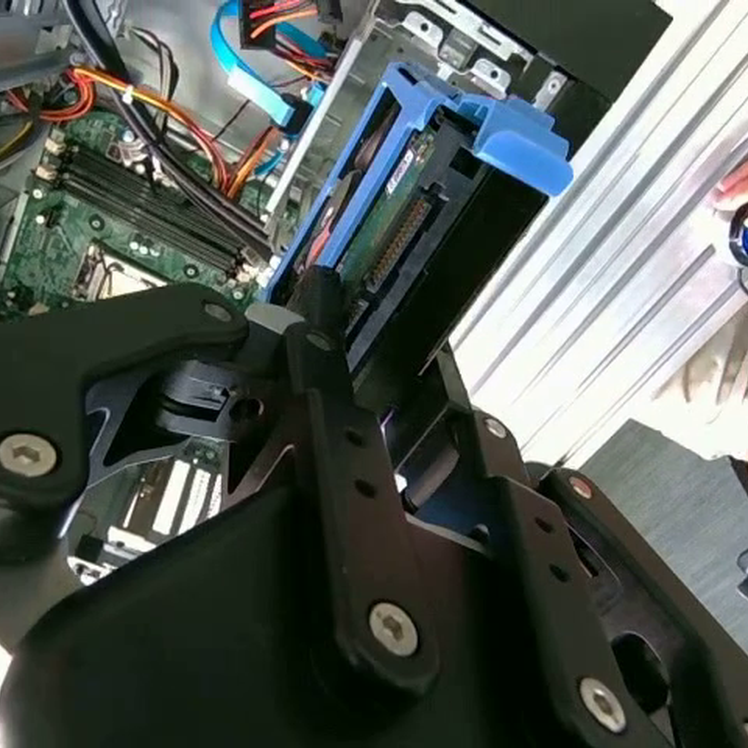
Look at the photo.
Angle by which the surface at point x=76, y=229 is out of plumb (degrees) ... 87
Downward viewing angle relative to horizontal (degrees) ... 58
